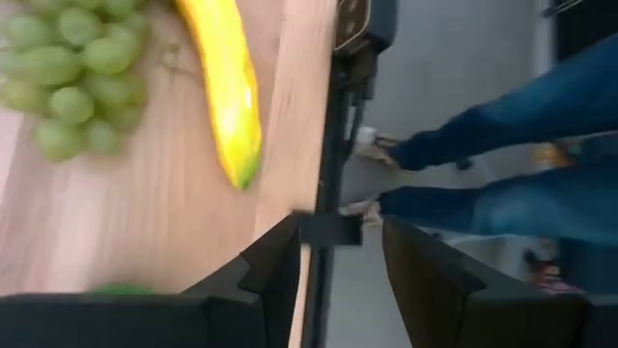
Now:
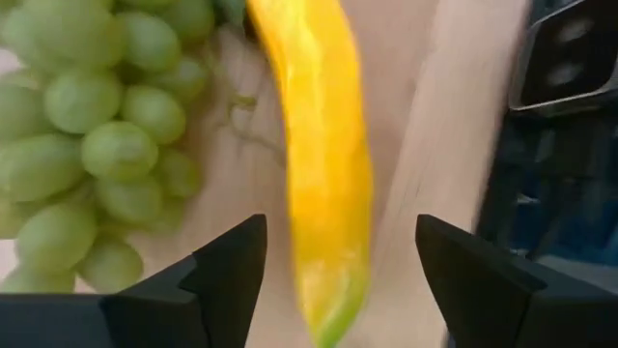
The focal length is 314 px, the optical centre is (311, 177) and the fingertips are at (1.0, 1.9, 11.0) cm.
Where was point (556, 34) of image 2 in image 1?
[347, 7]
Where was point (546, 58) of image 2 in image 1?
[344, 20]
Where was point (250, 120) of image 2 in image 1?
[176, 59]
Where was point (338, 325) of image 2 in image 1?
[248, 169]
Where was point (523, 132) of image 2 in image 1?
[343, 66]
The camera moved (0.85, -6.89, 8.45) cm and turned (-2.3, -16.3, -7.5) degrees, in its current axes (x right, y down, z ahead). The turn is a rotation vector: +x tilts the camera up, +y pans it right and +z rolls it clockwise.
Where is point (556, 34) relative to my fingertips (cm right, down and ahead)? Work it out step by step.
In image 1: (347, 7)
Lens distortion: small
With the camera's turn undone = (347, 7) rotated by (2.3, 16.3, 7.5) degrees = (472, -13)
Shift in x = 472 - 556 = -84 px
Pixels from centre = 472 - 311 = 161 px
Depth = (focal length * move right - pixels from centre * move ahead) / shift = (314 * 0.85 - 161 * 8.45) / (-84) = (266.9 - 1360.45) / (-84) = -1093.55 / (-84) = 13.0 cm
Right of the camera ~ 10.3 cm
Down from the camera ~ -6.0 cm
Offset = (right, down, depth) - fingertips = (10.3, -6.0, 13.0) - (1.0, 1.9, 11.0) = (9.3, -7.9, 2.0) cm
Between the fingers? no
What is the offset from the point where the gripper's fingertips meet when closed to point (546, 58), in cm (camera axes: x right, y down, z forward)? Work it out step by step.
In image 1: (344, 20)
Lens distortion: small
With the camera's turn undone = (344, 20) rotated by (2.3, 16.3, 7.5) degrees = (466, 2)
Shift in x = 466 - 546 = -80 px
Pixels from centre = 466 - 311 = 155 px
Depth = (focal length * move right - pixels from centre * move ahead) / shift = (314 * 0.85 - 155 * 8.45) / (-80) = (266.9 - 1309.75) / (-80) = -1042.85 / (-80) = 13.0 cm
Right of the camera ~ 9.9 cm
Down from the camera ~ -5.0 cm
Offset = (right, down, depth) - fingertips = (9.9, -5.0, 13.0) - (1.0, 1.9, 11.0) = (8.9, -6.9, 2.0) cm
Between the fingers? no
